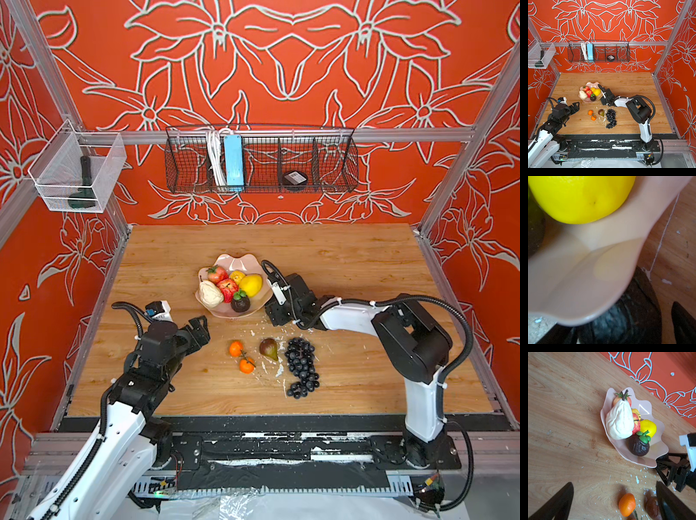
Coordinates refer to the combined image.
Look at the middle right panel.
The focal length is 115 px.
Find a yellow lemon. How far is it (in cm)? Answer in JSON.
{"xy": [580, 181], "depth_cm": 7.2}
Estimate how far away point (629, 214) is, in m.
0.093
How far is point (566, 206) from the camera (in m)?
0.080
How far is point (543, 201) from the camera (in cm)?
8.2
